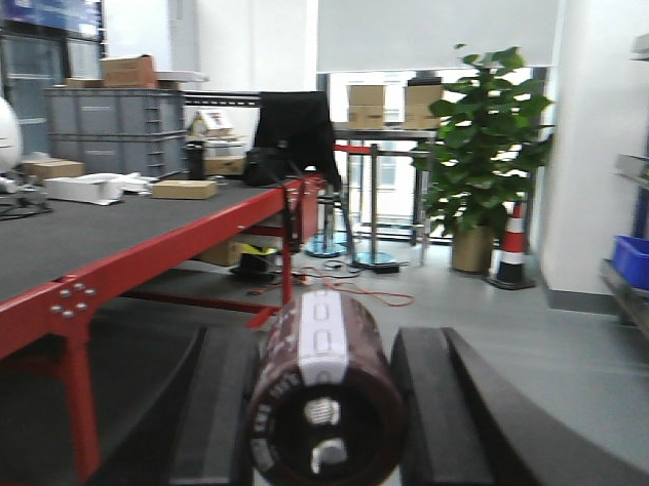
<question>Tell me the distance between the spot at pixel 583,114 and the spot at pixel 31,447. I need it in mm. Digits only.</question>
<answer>3216</answer>
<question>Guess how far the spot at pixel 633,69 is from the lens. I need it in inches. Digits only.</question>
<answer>111.7</answer>
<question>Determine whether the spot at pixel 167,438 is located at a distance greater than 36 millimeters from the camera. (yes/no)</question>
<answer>yes</answer>
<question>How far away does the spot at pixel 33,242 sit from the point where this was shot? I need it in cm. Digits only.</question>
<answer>110.7</answer>
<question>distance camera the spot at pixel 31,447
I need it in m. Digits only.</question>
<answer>1.958</answer>
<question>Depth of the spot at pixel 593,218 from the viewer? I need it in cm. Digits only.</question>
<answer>309.2</answer>
